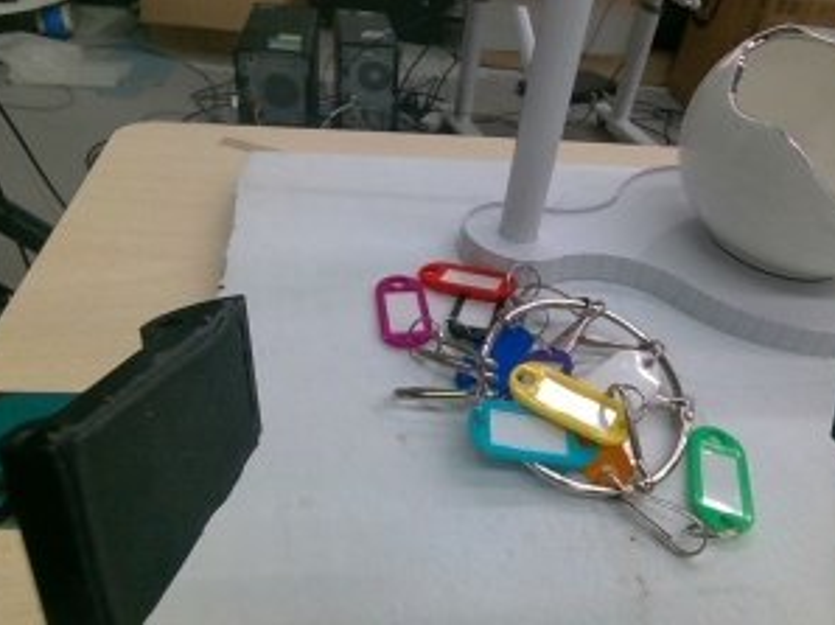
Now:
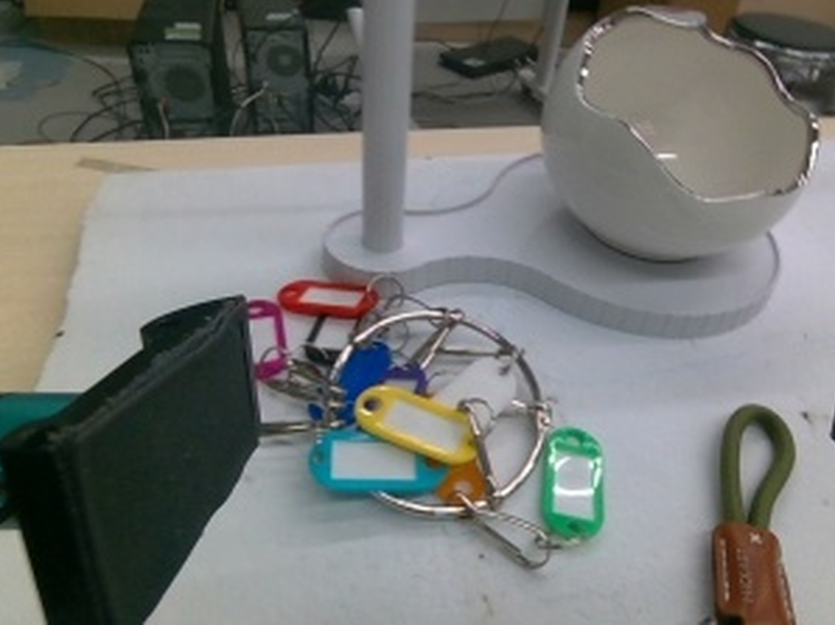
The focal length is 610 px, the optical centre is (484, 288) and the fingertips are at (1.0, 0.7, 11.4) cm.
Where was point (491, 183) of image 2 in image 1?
[616, 190]
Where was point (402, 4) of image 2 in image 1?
[584, 1]
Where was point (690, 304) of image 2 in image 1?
[826, 321]
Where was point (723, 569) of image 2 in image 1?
out of view
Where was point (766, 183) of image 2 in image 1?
out of view
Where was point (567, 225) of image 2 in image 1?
[695, 235]
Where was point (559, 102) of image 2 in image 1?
[705, 111]
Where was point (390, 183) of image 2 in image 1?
[538, 176]
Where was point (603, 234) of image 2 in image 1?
[735, 246]
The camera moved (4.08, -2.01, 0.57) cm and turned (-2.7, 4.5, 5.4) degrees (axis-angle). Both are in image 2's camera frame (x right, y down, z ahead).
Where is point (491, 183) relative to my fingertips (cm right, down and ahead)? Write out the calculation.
Same point in image 1: (616, 190)
Lens distortion: small
With the camera's turn undone = (616, 190) rotated by (2.7, -4.5, -5.4) degrees = (557, 152)
Disparity in x = 557 - 491 = 66 px
Pixels from centre = 557 - 484 = 73 px
Depth = (focal length * move right - pixels from centre * move ahead) / disparity = (610 * 4.08 - 73 * 0.57) / 66 = (2488.8 - 41.61) / 66 = 2447.19 / 66 = 37.1 cm
Right of the camera = (x - centre x) * depth / focal length = (491 - 484) * 37.1 / 610 = 0.4 cm
Down from the camera = (y - centre y) * depth / focal length = (183 - 288) * 37.1 / 610 = -6.4 cm
Offset = (right, down, depth) - fingertips = (0.4, -6.4, 37.1) - (1.0, 0.7, 11.4) = (-0.6, -7.1, 25.7) cm
Between the fingers? no
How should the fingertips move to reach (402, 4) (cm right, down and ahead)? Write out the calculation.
Same point in image 1: (584, 1)
Lens distortion: small
With the camera's turn undone = (584, 1) rotated by (2.7, -4.5, -5.4) degrees = (508, -38)
Disparity in x = 508 - 402 = 106 px
Pixels from centre = 508 - 484 = 24 px
Depth = (focal length * move right - pixels from centre * move ahead) / disparity = (610 * 4.08 - 24 * 0.57) / 106 = (2488.8 - 13.68) / 106 = 2475.12 / 106 = 23.4 cm
Right of the camera = (x - centre x) * depth / focal length = (402 - 484) * 23.4 / 610 = -3.1 cm
Down from the camera = (y - centre y) * depth / focal length = (4 - 288) * 23.4 / 610 = -10.9 cm
Offset = (right, down, depth) - fingertips = (-3.1, -10.9, 23.4) - (1.0, 0.7, 11.4) = (-4.1, -11.6, 12.0) cm
Between the fingers? no
